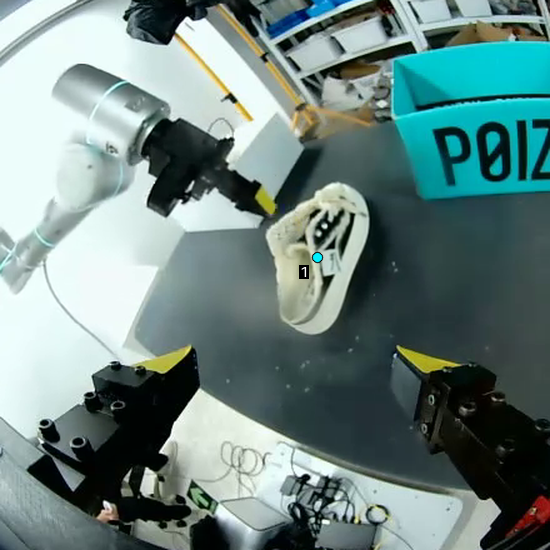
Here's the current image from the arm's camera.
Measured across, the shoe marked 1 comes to 5.5 inches.
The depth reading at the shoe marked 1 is 13.8 inches.
